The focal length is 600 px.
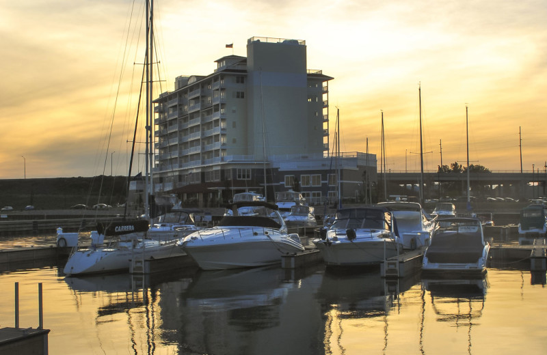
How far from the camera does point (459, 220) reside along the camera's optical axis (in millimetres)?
25922

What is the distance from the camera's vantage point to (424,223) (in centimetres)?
3291

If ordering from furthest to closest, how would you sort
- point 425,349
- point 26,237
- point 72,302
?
point 26,237 → point 72,302 → point 425,349

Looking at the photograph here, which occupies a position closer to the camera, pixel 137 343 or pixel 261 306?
pixel 137 343

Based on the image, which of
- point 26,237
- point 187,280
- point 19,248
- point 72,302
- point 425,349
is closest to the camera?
point 425,349

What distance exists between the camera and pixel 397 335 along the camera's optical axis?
14023mm

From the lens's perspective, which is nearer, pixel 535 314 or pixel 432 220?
pixel 535 314

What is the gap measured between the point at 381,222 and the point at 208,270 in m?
8.07

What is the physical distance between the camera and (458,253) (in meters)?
23.4

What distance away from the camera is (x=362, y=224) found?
26.9 m

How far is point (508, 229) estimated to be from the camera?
148 feet

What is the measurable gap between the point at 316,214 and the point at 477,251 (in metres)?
45.4

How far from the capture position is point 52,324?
16125mm

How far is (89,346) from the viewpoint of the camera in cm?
1357

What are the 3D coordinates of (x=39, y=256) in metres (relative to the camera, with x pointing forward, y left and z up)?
(32.84, 12.81, -4.33)

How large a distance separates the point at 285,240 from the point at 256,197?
36.2 metres

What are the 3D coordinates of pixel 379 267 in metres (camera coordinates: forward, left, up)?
(26.42, -4.69, -3.97)

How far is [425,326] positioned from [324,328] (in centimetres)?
252

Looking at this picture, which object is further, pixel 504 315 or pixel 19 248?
pixel 19 248

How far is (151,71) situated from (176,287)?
17468 millimetres

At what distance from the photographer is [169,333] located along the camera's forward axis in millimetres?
14453

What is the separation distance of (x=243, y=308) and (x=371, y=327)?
437cm

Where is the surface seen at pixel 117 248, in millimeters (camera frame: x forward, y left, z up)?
(27531, 7155, -3255)
